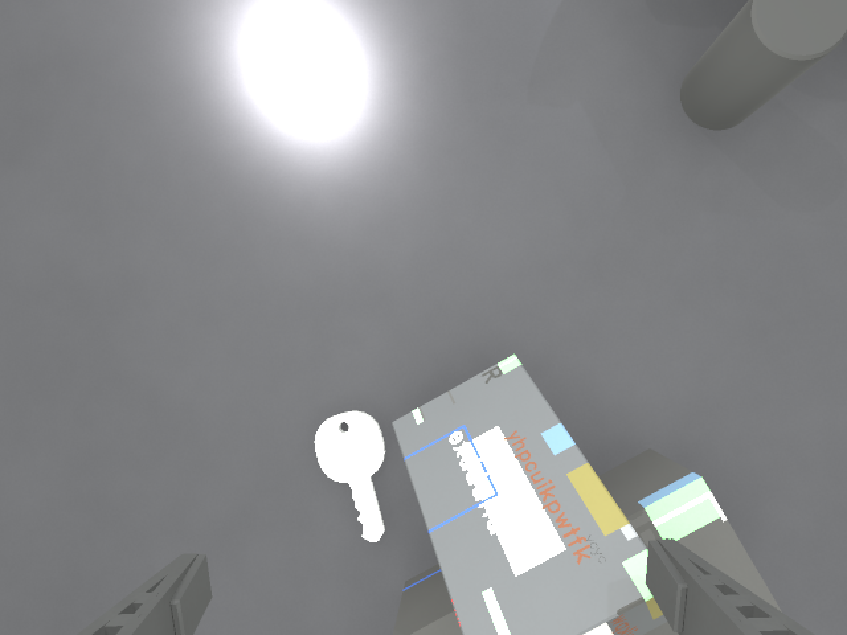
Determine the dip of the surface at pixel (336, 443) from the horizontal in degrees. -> 0°
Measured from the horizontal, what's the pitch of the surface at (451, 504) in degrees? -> 46°
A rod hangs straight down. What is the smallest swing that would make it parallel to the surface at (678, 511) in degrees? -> 90°
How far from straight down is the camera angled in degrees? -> 5°
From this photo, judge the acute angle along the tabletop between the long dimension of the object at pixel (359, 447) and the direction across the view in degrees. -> 74°
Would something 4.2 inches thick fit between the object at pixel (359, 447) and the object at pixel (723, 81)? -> Yes
